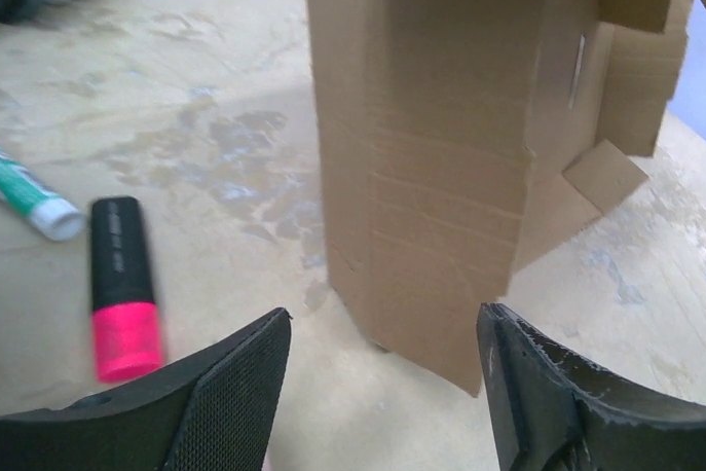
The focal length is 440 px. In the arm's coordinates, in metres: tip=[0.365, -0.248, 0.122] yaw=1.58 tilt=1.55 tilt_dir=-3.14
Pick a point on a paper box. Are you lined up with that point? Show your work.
Paper box: pixel (489, 94)
Spot straight below the gripper: (336, 417)
Gap right in the image ≈ 0.014 m
Gap up in the image ≈ 0.045 m
Image right, in the arm's axes = (cos(yaw), sin(yaw)) = (cos(1.58), sin(1.58)) = (-0.009, 1.000)
Image up, in the arm's axes = (-sin(yaw), cos(yaw)) = (-1.000, -0.009)
Move = gap right × image right + gap up × image up = 0.014 × (-0.009, 1.000) + 0.045 × (-1.000, -0.009) = (-0.045, 0.014) m
Goal = tip + move = (0.365, -0.248) + (-0.045, 0.014) = (0.320, -0.234) m
Distance to move = √((-0.045)² + 0.014²) = 0.047 m
Lined up (within 0.02 m)? 0.047 ≥ 0.02, so no
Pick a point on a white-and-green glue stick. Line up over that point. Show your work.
White-and-green glue stick: pixel (5, 178)
Spot straight below the gripper: (336, 417)
Gap right in the image ≈ -0.187 m
Gap up in the image ≈ 0.093 m
Image right, in the arm's axes = (cos(yaw), sin(yaw)) = (cos(1.58), sin(1.58)) = (-0.009, 1.000)
Image up, in the arm's axes = (-sin(yaw), cos(yaw)) = (-1.000, -0.009)
Move = gap right × image right + gap up × image up = -0.187 × (-0.009, 1.000) + 0.093 × (-1.000, -0.009) = (-0.091, -0.188) m
Goal = tip + move = (0.365, -0.248) + (-0.091, -0.188) = (0.274, -0.436) m
Distance to move = √((-0.091)² + (-0.188)²) = 0.209 m
Already lined up (within 0.02 m)? 0.209 ≥ 0.02, so no
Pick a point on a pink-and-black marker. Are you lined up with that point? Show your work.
Pink-and-black marker: pixel (126, 337)
Spot straight below the gripper: (336, 417)
Gap right in the image ≈ -0.103 m
Gap up in the image ≈ 0.019 m
Image right, in the arm's axes = (cos(yaw), sin(yaw)) = (cos(1.58), sin(1.58)) = (-0.009, 1.000)
Image up, in the arm's axes = (-sin(yaw), cos(yaw)) = (-1.000, -0.009)
Move = gap right × image right + gap up × image up = -0.103 × (-0.009, 1.000) + 0.019 × (-1.000, -0.009) = (-0.018, -0.103) m
Goal = tip + move = (0.365, -0.248) + (-0.018, -0.103) = (0.347, -0.351) m
Distance to move = √((-0.018)² + (-0.103)²) = 0.105 m
Lined up (within 0.02 m)? 0.105 ≥ 0.02, so no
